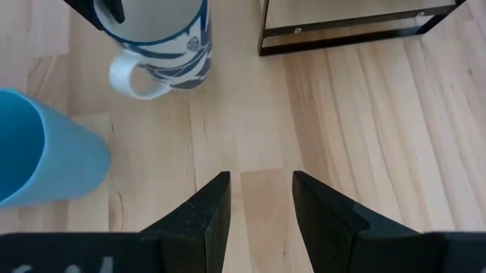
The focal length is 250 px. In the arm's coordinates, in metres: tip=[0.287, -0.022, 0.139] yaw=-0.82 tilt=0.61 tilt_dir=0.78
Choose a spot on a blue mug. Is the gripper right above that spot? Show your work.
Blue mug: pixel (55, 155)
Going straight down, the gripper lands at: (254, 193)
Error right in the picture ≈ -0.147 m
Error up in the picture ≈ 0.022 m
Picture right, in the arm's axes = (cos(yaw), sin(yaw)) = (cos(-0.82), sin(-0.82)) = (0.682, -0.731)
Picture up, in the arm's axes = (-sin(yaw), cos(yaw)) = (0.731, 0.682)
Move = error right × picture right + error up × picture up = -0.147 × (0.682, -0.731) + 0.022 × (0.731, 0.682) = (-0.084, 0.122) m
Goal = tip + move = (0.287, -0.022) + (-0.084, 0.122) = (0.203, 0.100) m
Distance to move = √((-0.084)² + 0.122²) = 0.148 m
Lined up (within 0.02 m)? 0.148 ≥ 0.02, so no
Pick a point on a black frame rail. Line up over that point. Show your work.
Black frame rail: pixel (439, 12)
Going straight down, the gripper lands at: (254, 193)
Error right in the picture ≈ 0.190 m
Error up in the picture ≈ 0.181 m
Picture right, in the arm's axes = (cos(yaw), sin(yaw)) = (cos(-0.82), sin(-0.82)) = (0.682, -0.731)
Picture up, in the arm's axes = (-sin(yaw), cos(yaw)) = (0.731, 0.682)
Move = error right × picture right + error up × picture up = 0.190 × (0.682, -0.731) + 0.181 × (0.731, 0.682) = (0.262, -0.015) m
Goal = tip + move = (0.287, -0.022) + (0.262, -0.015) = (0.549, -0.037) m
Distance to move = √(0.262² + (-0.015)²) = 0.262 m
Lined up already (within 0.02 m)? 0.262 ≥ 0.02, so no
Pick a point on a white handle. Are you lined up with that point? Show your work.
White handle: pixel (127, 60)
Going straight down, the gripper lands at: (254, 193)
Error right in the picture ≈ -0.097 m
Error up in the picture ≈ 0.092 m
Picture right, in the arm's axes = (cos(yaw), sin(yaw)) = (cos(-0.82), sin(-0.82)) = (0.682, -0.731)
Picture up, in the arm's axes = (-sin(yaw), cos(yaw)) = (0.731, 0.682)
Move = error right × picture right + error up × picture up = -0.097 × (0.682, -0.731) + 0.092 × (0.731, 0.682) = (0.001, 0.134) m
Goal = tip + move = (0.287, -0.022) + (0.001, 0.134) = (0.288, 0.112) m
Distance to move = √(0.001² + 0.134²) = 0.134 m
Lined up (within 0.02 m)? 0.134 ≥ 0.02, so no
